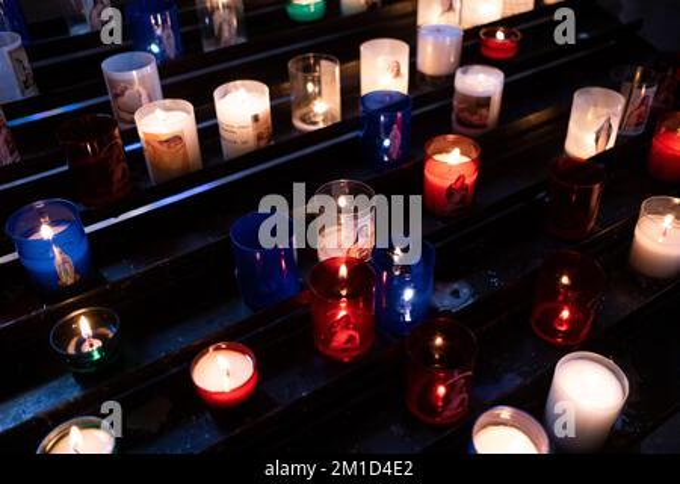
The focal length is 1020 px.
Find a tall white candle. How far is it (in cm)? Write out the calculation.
Pixel: (585, 401)
Endpoints: (570, 451), (597, 354)
Size in pixels = √((597 - 570)² + (451 - 354)²) = 101 px
Actual size ≈ 8.9 cm
Depth = focal length × actual size / size in pixels = 1020 × 8.9 / 101 = 89.9 cm
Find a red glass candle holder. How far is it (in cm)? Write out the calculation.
Pixel: (440, 371)
Endpoints: (435, 424), (443, 316)
Size in pixels = √((443 - 435)² + (424 - 316)²) = 108 px
Actual size ≈ 9.6 cm
Depth = focal length × actual size / size in pixels = 1020 × 9.6 / 108 = 90.7 cm
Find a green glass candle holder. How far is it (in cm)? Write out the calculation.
Pixel: (86, 339)
Endpoints: (59, 356), (118, 319)
Size in pixels = √((118 - 59)² + (356 - 319)²) = 70 px
Actual size ≈ 6.1 cm
Depth = focal length × actual size / size in pixels = 1020 × 6.1 / 70 = 88.9 cm
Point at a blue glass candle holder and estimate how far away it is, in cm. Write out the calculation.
Pixel: (265, 262)
Endpoints: (256, 212), (272, 304)
Size in pixels = √((272 - 256)² + (304 - 212)²) = 93 px
Actual size ≈ 8.6 cm
Depth = focal length × actual size / size in pixels = 1020 × 8.6 / 93 = 94.3 cm
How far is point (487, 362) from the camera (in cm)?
98.5
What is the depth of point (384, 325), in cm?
97.3
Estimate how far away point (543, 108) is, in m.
1.226
